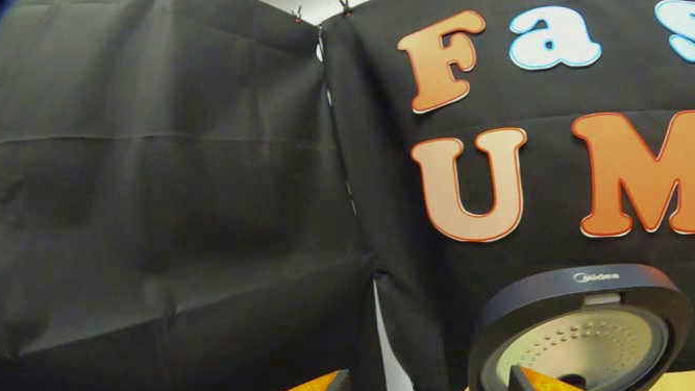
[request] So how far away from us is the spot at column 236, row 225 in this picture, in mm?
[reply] Approx. 729 mm.
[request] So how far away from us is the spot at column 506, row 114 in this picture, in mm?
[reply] Approx. 756 mm.
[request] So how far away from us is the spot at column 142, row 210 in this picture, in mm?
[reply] Approx. 558 mm.
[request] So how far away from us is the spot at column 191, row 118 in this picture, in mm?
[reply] Approx. 698 mm.
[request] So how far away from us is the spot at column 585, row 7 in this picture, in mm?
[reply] Approx. 584 mm.
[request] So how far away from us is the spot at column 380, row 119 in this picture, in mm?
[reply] Approx. 1070 mm.
